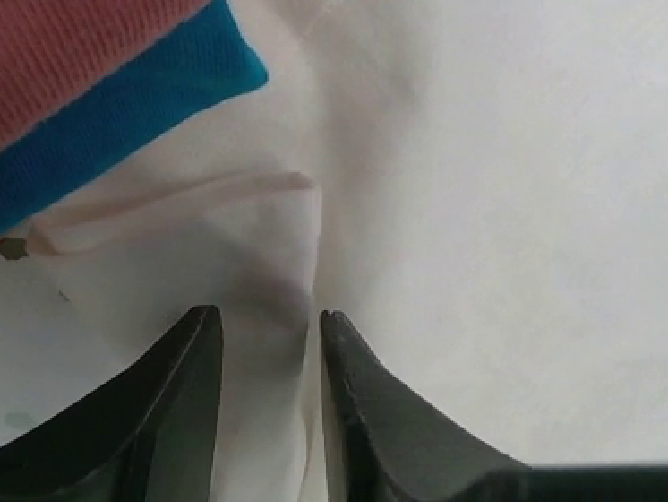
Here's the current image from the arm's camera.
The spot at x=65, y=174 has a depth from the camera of 8.9 cm.
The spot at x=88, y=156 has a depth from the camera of 8.9 cm.
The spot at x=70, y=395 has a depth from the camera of 16.1 cm.
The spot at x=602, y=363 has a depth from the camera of 20.4 cm.
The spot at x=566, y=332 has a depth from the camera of 19.7 cm.
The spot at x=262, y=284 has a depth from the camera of 15.5 cm.
